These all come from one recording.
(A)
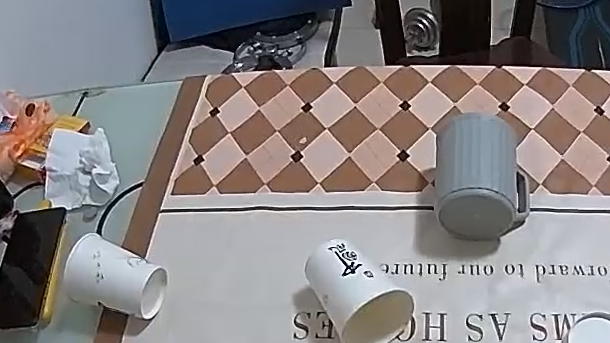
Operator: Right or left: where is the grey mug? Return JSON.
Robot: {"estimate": "right"}
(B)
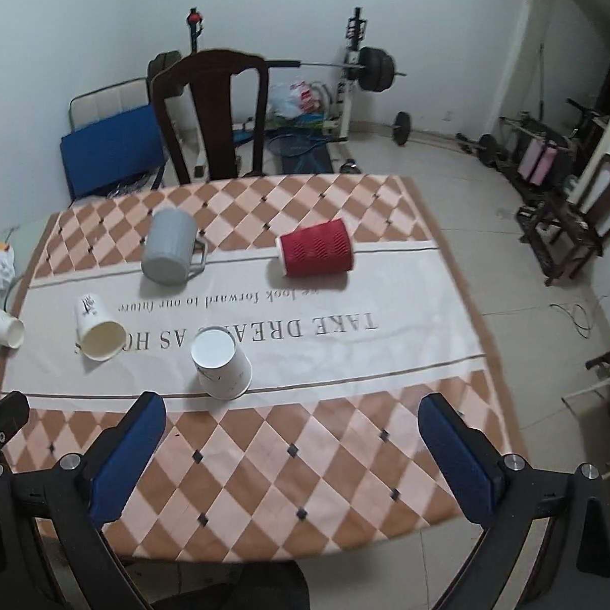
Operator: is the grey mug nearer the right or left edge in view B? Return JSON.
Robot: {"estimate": "left"}
